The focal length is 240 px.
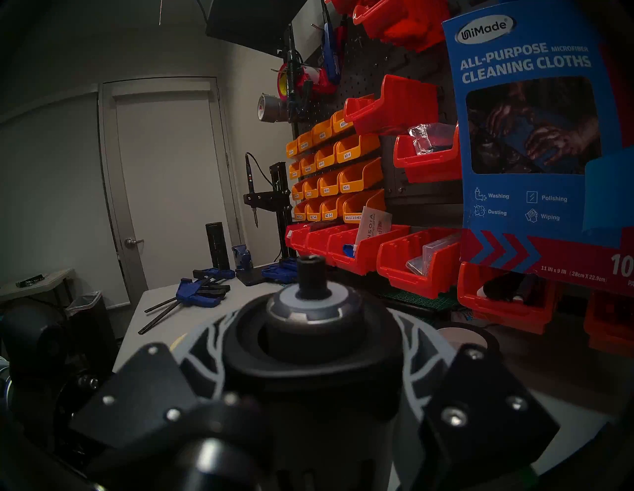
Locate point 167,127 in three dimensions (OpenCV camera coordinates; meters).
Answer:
(-1.345, -1.077, 2.039)

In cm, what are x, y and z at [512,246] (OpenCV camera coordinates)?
(17.7, 0.2, 19.2)

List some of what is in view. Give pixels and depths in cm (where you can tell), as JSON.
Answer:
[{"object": "silver ring", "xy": [307, 308]}, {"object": "short black stub", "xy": [309, 273], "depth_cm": 8.5}]

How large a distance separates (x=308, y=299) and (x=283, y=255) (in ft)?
2.610

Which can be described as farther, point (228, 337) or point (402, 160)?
point (402, 160)

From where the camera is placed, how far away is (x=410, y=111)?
1.252 feet

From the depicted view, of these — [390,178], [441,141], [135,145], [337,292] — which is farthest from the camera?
[135,145]

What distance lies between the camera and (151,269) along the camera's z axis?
2.077 metres

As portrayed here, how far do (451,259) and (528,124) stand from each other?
20.9cm

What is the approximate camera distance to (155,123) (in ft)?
6.506

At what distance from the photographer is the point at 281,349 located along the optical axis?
7.8 cm

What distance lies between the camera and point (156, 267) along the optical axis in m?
2.093

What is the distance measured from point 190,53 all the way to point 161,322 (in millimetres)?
2657

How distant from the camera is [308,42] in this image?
2.851ft

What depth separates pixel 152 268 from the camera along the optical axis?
2.079 m

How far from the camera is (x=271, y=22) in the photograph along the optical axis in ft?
2.458

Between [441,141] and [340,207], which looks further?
[340,207]

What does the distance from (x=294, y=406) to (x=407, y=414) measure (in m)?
0.032
